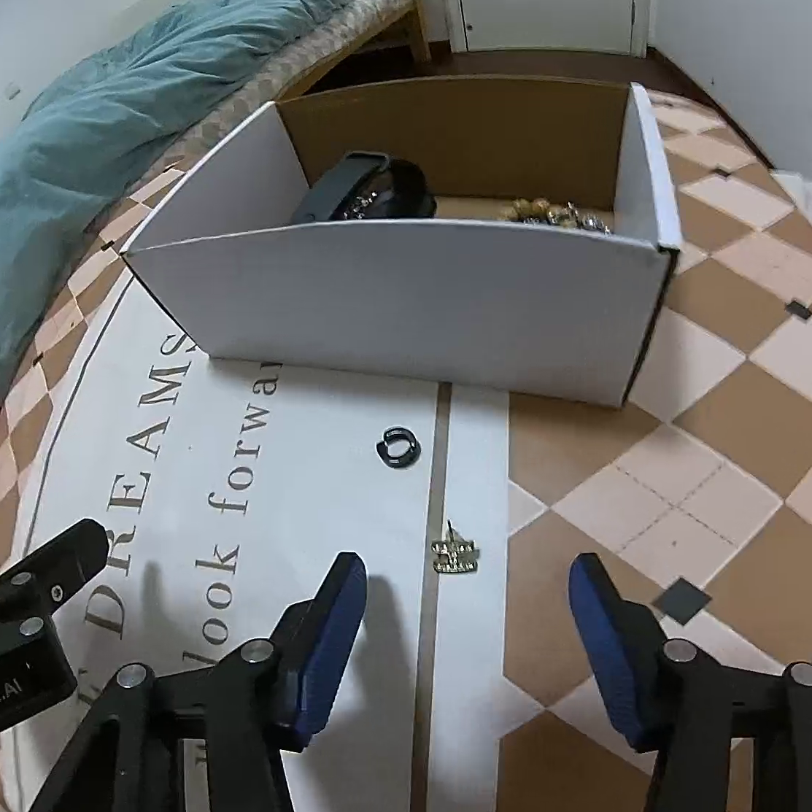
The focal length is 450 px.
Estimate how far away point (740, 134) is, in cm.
91.8
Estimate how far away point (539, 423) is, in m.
0.148
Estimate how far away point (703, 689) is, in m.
0.062
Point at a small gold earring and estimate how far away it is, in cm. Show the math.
Pixel: (456, 557)
Endpoints: (436, 540), (473, 572)
Size in the image = √((473 − 436)² + (572 − 540)²) = 49 px
Physical size ≈ 1.5 cm
Depth = focal length × physical size ÷ size in the image = 450 × 1.5 ÷ 49 = 13.8 cm
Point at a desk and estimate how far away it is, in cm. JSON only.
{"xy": [726, 418], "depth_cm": 14.0}
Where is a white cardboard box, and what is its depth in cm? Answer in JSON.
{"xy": [411, 303], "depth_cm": 12.1}
